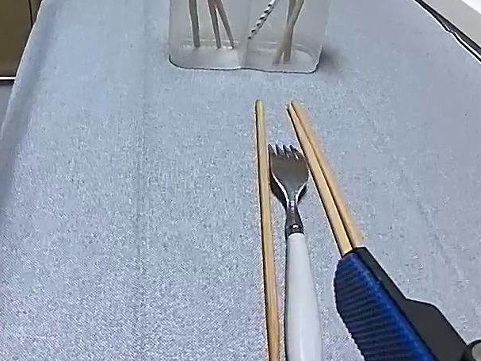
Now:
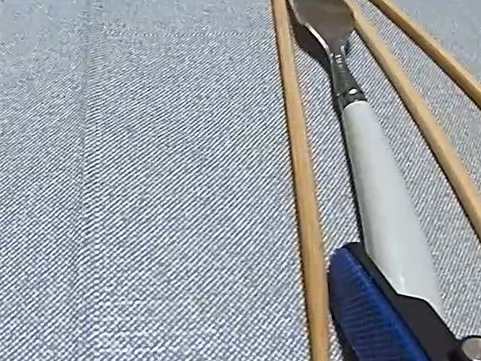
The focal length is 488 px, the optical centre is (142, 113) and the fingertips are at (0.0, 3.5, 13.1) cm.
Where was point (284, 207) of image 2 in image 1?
[250, 291]
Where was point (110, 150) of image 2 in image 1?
[154, 256]
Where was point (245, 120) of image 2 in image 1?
[231, 241]
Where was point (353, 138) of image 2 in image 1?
[290, 256]
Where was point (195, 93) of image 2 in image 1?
[202, 223]
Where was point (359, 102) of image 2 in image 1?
[297, 234]
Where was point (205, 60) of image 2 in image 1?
[210, 201]
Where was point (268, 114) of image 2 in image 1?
[245, 238]
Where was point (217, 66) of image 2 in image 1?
[217, 205]
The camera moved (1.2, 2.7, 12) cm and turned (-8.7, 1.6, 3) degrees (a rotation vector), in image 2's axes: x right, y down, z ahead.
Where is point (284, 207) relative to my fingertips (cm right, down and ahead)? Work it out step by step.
Match in image 1: (250, 291)
Lens distortion: too large to triangulate
Depth by eye ≈ 13.2 cm
Right of the camera ≈ 4.0 cm
Down from the camera ≈ 2.7 cm
From the fingertips = (right, down, depth) - fingertips = (4.0, 2.7, 13.2) - (0.0, 3.5, 13.1) = (4.0, -0.8, 0.1) cm
If I closed now, would that point be between the fingertips? maybe
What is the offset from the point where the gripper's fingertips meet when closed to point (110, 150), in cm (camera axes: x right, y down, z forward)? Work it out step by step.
Match in image 1: (154, 256)
Lens distortion: small
Corrected for the turn = (154, 256) rotated by (8.7, -1.6, -3) degrees = (146, 178)
Disparity in x = 146 - 110 = 36 px
Pixels from centre = 146 - 142 = 4 px
Depth = (focal length · move right - pixels from centre · move ahead) / disparity = (488 · 1.2 - 4 · 12) / 36 = (585.6 - 48) / 36 = 537.6 / 36 = 14.9 cm
Right of the camera = (x - centre x) · depth / focal length = (110 - 142) · 14.9 / 488 = -1.0 cm
Down from the camera = (y - centre y) · depth / focal length = (150 - 113) · 14.9 / 488 = 1.1 cm
From the fingertips = (right, down, depth) - fingertips = (-1.0, 1.1, 14.9) - (0.0, 3.5, 13.1) = (-1.0, -2.4, 1.8) cm
If I closed now, would that point be between the fingertips? no
